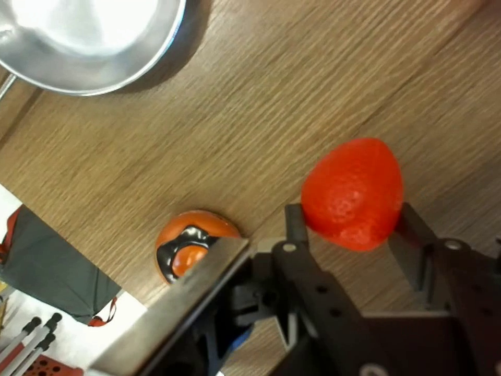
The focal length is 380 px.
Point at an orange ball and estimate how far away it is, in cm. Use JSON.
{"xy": [356, 190], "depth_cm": 15.2}
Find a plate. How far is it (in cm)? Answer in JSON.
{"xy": [85, 41], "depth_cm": 23.5}
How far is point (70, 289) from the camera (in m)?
0.924
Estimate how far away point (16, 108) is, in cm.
25.2
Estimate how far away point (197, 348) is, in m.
0.089
